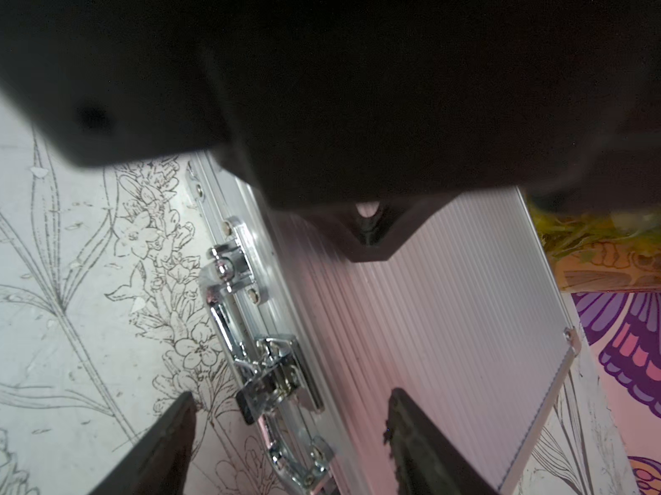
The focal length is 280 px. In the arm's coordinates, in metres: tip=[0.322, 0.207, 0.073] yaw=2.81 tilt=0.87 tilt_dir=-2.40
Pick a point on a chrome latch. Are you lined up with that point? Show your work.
Chrome latch: at (272, 377)
Spot straight below the gripper: (234, 379)
Error right in the picture ≈ 0.002 m
Error up in the picture ≈ 0.006 m
Picture right, in the arm's axes = (cos(yaw), sin(yaw)) = (cos(2.81), sin(2.81)) = (-0.946, 0.326)
Picture up, in the arm's axes = (-sin(yaw), cos(yaw)) = (-0.326, -0.946)
Move = error right × picture right + error up × picture up = 0.002 × (-0.946, 0.326) + 0.006 × (-0.326, -0.946) = (-0.004, -0.005) m
Target = tip + move = (0.322, 0.207) + (-0.004, -0.005) = (0.318, 0.202) m
Length of the move = √((-0.004)² + (-0.005)²) = 0.006 m
Lined up (within 0.02 m)? 0.006 < 0.02, so yes
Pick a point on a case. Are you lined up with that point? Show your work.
Case: at (446, 321)
Spot straight below the gripper: (234, 379)
Error right in the picture ≈ 0.090 m
Error up in the picture ≈ 0.028 m
Picture right, in the arm's axes = (cos(yaw), sin(yaw)) = (cos(2.81), sin(2.81)) = (-0.946, 0.326)
Picture up, in the arm's axes = (-sin(yaw), cos(yaw)) = (-0.326, -0.946)
Move = error right × picture right + error up × picture up = 0.090 × (-0.946, 0.326) + 0.028 × (-0.326, -0.946) = (-0.094, 0.003) m
Target = tip + move = (0.322, 0.207) + (-0.094, 0.003) = (0.228, 0.210) m
Length of the move = √((-0.094)² + 0.003²) = 0.094 m
Lined up (within 0.02 m)? 0.094 ≥ 0.02, so no
